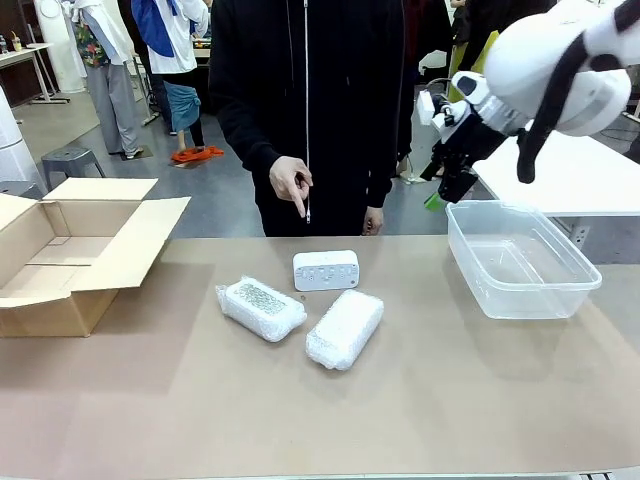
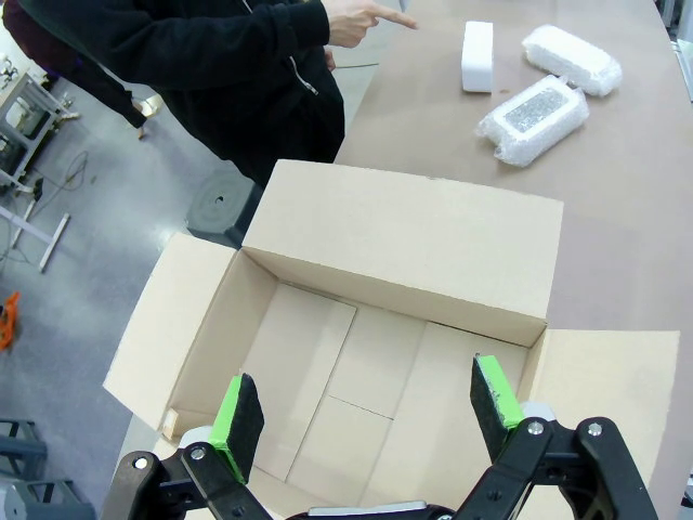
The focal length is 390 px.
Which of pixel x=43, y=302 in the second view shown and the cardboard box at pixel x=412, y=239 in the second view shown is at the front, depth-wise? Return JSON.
{"value": "cardboard box at pixel x=412, y=239 in the second view shown"}

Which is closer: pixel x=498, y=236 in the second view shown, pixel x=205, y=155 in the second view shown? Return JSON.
{"value": "pixel x=498, y=236 in the second view shown"}

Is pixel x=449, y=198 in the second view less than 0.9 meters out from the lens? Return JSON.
{"value": true}

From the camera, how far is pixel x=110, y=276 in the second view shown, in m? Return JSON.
{"value_m": 2.02}

